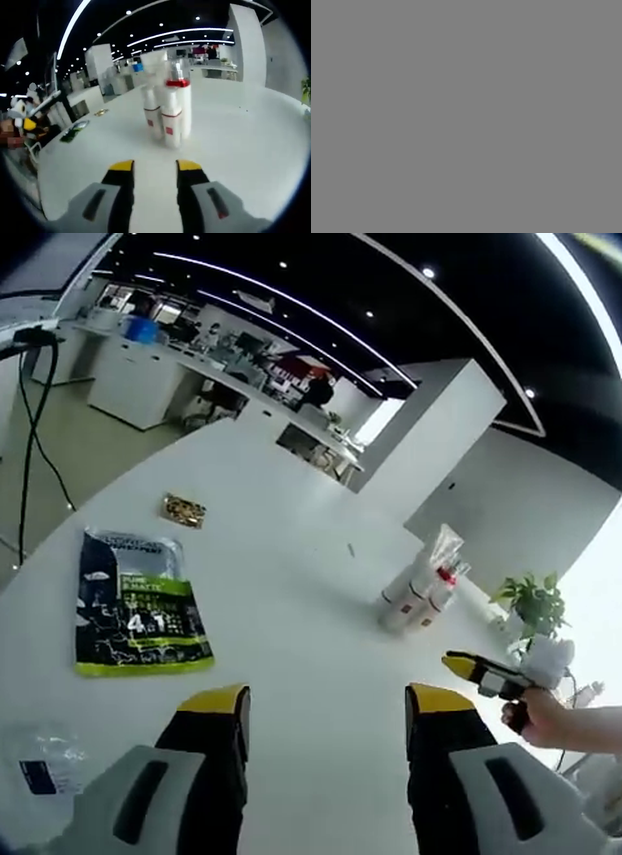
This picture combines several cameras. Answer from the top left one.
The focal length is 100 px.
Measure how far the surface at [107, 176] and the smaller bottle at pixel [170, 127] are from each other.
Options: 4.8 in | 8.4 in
4.8 in
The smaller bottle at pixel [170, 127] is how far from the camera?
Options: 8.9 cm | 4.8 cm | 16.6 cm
16.6 cm
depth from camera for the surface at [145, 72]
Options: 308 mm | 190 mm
190 mm
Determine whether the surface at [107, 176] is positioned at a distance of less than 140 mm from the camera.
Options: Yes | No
Yes
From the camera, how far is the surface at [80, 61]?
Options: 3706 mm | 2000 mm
3706 mm
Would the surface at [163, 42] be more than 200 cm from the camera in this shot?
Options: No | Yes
Yes
